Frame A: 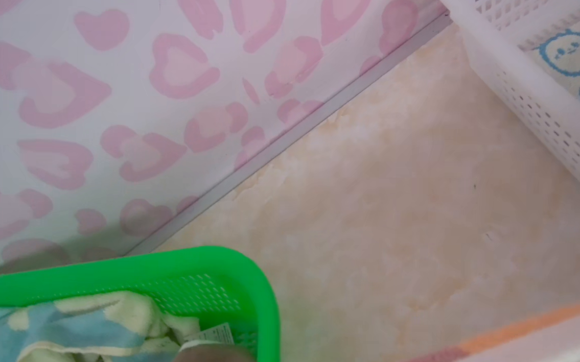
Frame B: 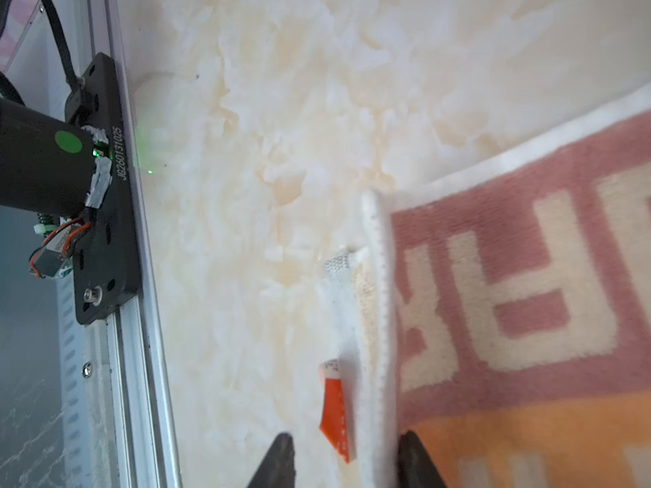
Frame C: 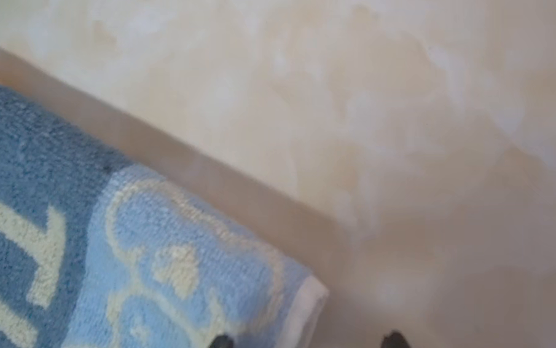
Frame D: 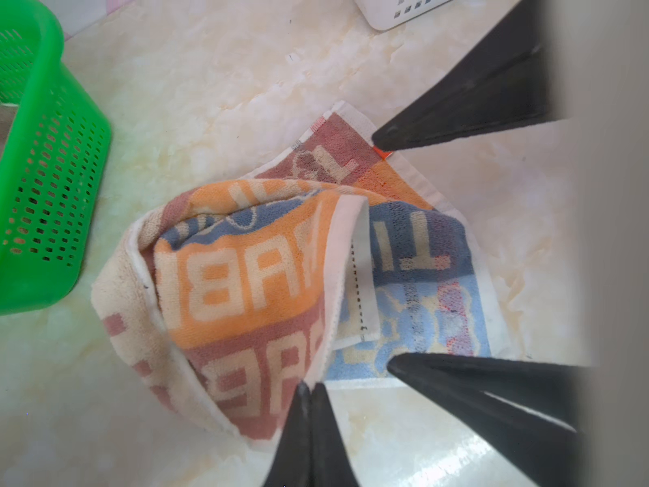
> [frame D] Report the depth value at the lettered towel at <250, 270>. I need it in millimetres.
171 millimeters
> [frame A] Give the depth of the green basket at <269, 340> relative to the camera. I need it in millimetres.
217 millimeters
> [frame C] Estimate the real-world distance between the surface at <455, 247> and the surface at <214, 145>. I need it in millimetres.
77 millimeters
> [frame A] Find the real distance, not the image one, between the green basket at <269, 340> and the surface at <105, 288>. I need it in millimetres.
173 millimeters
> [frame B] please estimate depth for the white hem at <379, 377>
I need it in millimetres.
117 millimeters
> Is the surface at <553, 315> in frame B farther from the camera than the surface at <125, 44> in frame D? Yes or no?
No
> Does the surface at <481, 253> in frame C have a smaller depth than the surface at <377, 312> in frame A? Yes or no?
Yes
